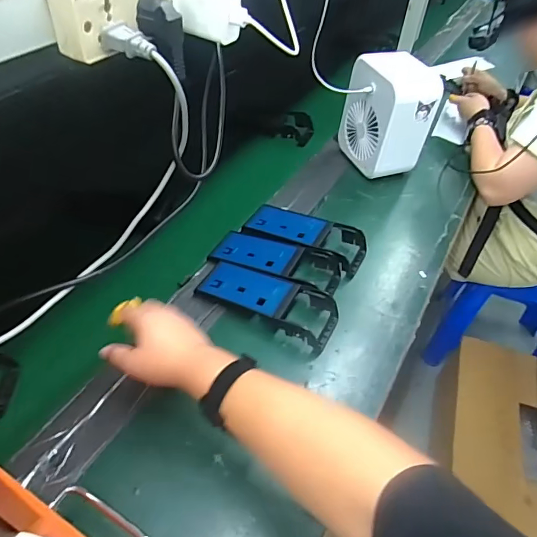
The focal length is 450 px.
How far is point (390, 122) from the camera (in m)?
0.88
